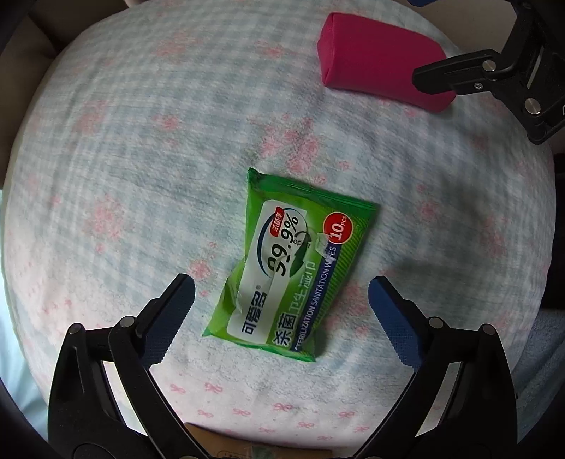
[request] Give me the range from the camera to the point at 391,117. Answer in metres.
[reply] Estimated at 0.132 metres.
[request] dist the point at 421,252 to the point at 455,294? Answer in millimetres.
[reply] Around 56 millimetres, point to point.
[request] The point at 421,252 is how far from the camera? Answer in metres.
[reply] Looks like 0.128 metres.
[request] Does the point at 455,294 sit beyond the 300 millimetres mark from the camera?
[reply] No.
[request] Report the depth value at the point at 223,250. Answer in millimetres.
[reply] Close to 131 millimetres.
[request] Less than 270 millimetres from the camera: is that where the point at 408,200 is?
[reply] Yes.
